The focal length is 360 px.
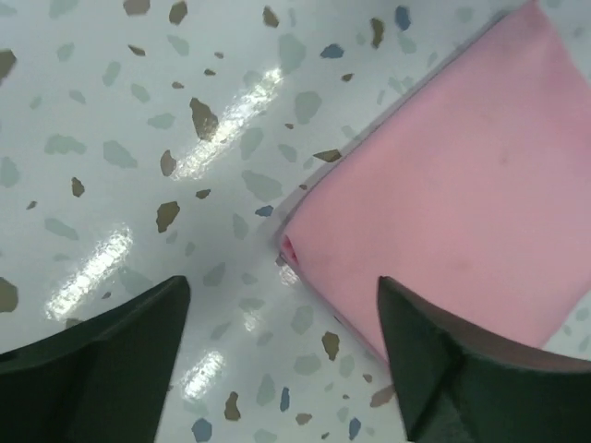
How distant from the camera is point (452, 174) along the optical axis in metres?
0.257

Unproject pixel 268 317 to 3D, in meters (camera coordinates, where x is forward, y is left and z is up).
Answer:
(0.226, 0.021, -0.058)

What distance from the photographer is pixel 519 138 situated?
272 millimetres

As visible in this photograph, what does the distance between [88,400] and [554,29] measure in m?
0.363

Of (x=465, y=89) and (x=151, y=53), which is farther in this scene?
(x=465, y=89)

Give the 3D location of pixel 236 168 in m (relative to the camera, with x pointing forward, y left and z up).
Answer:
(0.214, 0.038, 0.033)

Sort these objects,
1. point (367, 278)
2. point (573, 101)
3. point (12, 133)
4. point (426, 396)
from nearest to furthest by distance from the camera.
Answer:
point (426, 396)
point (12, 133)
point (367, 278)
point (573, 101)

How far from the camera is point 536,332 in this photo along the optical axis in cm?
29.7

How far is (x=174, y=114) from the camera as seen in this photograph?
20.2cm

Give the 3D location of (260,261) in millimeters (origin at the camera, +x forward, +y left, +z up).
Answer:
(222, 25, -23)

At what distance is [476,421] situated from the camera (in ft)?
0.224

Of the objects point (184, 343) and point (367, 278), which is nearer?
point (184, 343)

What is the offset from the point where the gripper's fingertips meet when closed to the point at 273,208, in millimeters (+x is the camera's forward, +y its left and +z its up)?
(74, 9, 34)

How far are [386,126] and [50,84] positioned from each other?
0.637 ft

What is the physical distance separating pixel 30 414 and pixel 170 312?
2.60 inches

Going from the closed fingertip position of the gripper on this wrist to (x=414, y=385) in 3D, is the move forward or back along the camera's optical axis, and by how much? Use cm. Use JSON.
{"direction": "back", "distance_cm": 4.5}

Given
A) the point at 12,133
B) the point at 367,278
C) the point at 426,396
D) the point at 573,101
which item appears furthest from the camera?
the point at 573,101

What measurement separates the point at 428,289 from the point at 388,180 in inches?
3.34

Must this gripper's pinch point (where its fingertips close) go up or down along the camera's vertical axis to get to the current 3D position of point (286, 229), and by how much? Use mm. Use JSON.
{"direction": "up", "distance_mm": 21}

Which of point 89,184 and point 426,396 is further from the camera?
point 89,184

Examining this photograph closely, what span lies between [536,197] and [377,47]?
0.557ft

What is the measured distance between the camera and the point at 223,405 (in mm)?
222

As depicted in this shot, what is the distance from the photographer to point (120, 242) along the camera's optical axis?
0.199m

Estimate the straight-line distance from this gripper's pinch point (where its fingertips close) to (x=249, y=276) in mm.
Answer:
77

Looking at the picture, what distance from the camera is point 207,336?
0.709ft

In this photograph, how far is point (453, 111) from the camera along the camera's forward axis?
0.254m

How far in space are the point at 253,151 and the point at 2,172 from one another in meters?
0.129
